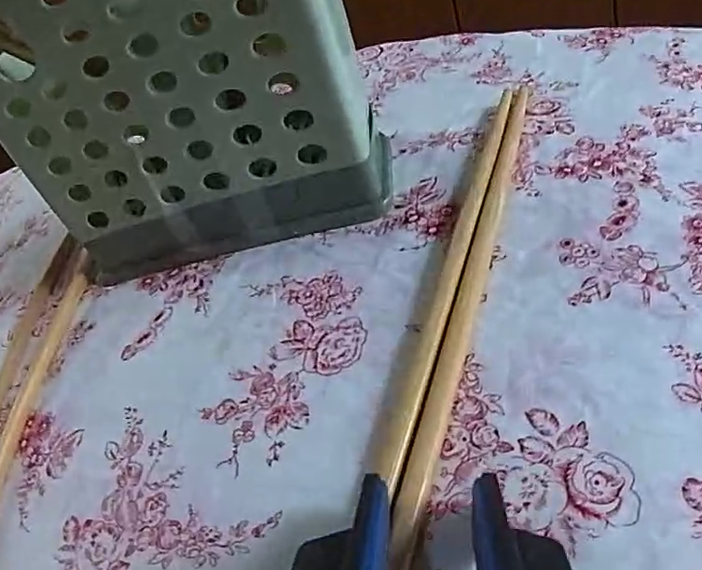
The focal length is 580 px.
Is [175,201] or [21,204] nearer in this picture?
[175,201]

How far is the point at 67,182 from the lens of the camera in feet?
0.623

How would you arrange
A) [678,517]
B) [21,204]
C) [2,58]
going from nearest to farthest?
[678,517]
[2,58]
[21,204]

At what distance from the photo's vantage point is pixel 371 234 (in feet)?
0.648

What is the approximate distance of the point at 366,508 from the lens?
0.344 ft

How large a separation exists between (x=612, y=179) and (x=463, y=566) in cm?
14.0

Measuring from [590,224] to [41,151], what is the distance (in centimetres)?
18.8

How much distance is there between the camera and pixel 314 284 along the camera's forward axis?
186mm

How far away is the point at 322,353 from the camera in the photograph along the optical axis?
165 millimetres

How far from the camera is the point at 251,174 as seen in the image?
7.53 inches

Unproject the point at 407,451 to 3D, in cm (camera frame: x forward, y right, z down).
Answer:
(13.4, 1.3, 4.0)

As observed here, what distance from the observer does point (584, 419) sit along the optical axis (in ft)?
0.418

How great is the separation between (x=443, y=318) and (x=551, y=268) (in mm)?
38

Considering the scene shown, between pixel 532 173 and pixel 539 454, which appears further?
pixel 532 173

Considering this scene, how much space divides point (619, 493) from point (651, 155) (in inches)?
5.25

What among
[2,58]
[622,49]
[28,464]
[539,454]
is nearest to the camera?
[539,454]

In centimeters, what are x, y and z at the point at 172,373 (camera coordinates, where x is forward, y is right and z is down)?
(17.8, -5.8, 2.7)

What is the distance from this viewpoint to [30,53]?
0.149 metres

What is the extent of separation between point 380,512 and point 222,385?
0.258 feet

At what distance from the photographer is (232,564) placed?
0.419 ft

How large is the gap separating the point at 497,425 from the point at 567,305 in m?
0.043

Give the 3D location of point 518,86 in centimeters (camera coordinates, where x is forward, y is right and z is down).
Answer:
(24.2, 7.3, -9.2)

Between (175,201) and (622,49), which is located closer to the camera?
(175,201)
